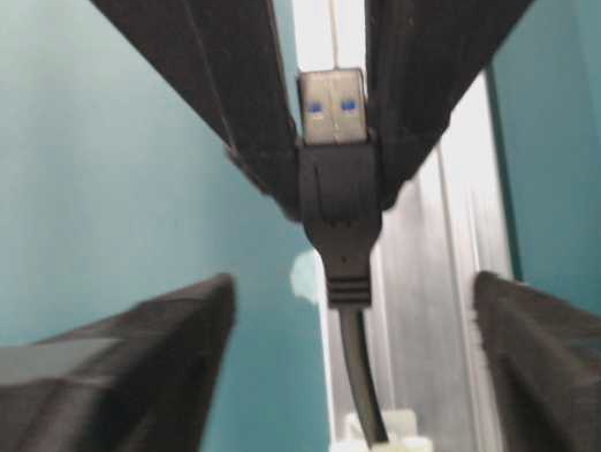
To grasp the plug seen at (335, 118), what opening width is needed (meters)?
approximately 0.013m
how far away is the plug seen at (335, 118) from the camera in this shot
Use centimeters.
approximately 14.7cm
